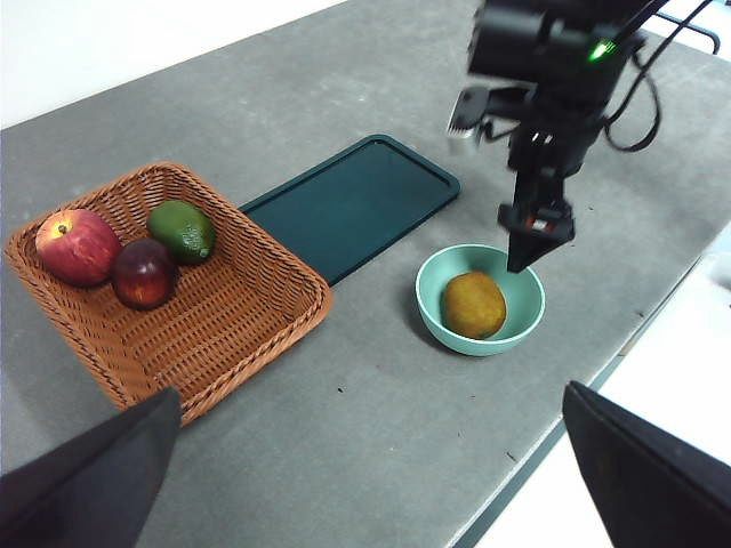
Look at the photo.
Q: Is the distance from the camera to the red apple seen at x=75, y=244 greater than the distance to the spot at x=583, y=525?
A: yes
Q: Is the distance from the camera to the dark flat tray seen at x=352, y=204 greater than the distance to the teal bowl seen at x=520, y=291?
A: yes
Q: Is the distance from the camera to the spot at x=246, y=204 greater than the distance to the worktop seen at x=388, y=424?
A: yes
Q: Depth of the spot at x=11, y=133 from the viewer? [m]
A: Depth: 0.723 metres.
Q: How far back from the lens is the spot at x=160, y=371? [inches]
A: That's 18.8 inches.
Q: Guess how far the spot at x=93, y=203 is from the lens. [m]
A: It's 0.548 metres away.
